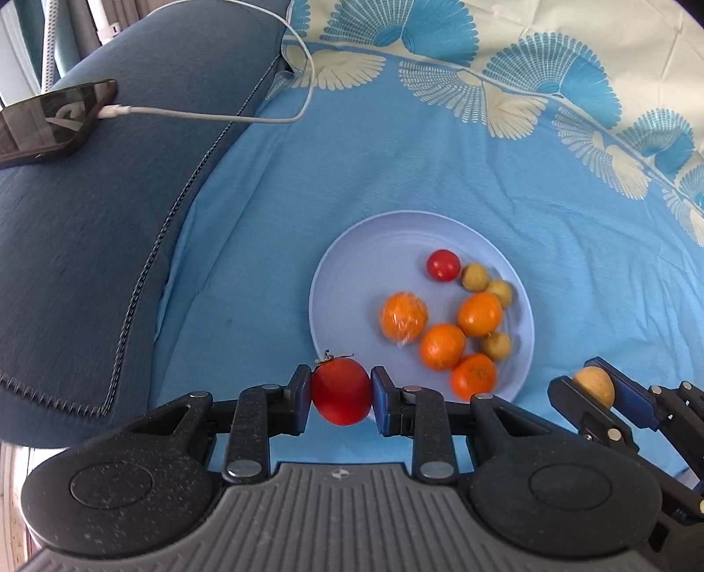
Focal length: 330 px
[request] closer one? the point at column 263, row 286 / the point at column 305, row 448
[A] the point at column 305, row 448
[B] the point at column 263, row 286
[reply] A
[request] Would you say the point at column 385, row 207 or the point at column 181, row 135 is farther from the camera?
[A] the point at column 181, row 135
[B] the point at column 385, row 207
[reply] B
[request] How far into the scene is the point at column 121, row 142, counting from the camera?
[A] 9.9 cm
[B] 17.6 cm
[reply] B
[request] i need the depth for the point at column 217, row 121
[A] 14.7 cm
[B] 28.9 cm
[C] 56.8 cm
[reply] B
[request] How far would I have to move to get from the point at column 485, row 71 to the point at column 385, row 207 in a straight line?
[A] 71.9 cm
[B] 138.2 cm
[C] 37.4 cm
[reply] C
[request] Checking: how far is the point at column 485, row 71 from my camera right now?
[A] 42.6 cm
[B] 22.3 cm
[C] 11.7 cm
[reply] A
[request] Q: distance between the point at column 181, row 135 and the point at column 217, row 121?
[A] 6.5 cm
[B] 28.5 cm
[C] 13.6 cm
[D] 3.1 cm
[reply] A
